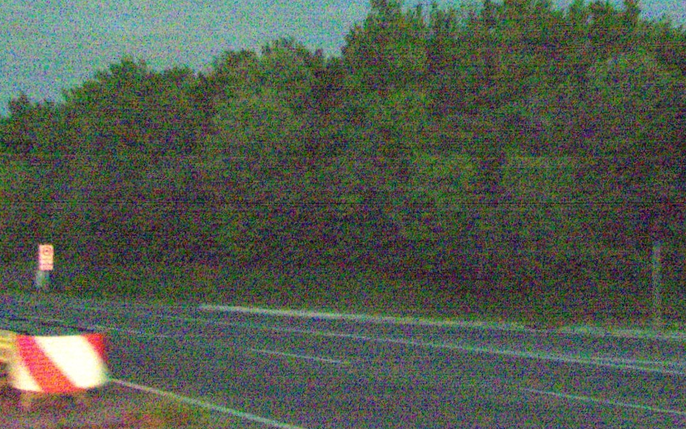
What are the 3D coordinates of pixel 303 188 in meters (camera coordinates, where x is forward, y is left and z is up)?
(32.16, 1.80, 1.17)

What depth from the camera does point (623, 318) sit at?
69.5ft

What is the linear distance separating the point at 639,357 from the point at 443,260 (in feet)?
45.3

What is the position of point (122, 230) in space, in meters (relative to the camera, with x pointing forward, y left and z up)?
(44.40, 13.94, -1.07)

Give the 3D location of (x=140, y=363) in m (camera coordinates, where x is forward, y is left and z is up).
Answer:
(10.28, 2.99, -2.17)

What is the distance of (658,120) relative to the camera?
86.7 ft

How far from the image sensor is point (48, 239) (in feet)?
183

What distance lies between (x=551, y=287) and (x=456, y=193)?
215 inches

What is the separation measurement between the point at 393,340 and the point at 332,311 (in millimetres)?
9733

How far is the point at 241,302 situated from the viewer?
104 feet

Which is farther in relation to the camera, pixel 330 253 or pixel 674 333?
pixel 330 253

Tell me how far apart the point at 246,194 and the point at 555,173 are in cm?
1573

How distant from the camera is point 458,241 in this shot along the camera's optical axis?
82.5ft

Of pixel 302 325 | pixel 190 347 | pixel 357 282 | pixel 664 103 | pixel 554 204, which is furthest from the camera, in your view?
pixel 357 282

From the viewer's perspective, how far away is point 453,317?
23901mm

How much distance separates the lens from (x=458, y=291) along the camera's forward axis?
25.4 m

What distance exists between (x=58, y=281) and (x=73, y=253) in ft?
7.30

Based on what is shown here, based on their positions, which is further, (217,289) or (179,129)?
(179,129)

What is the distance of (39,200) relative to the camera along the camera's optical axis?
56.8 meters

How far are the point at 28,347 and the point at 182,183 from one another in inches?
1232

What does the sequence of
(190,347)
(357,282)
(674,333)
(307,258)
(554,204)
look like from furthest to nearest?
(307,258)
(357,282)
(554,204)
(674,333)
(190,347)

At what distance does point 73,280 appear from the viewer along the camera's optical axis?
46.0m

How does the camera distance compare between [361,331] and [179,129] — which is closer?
[361,331]
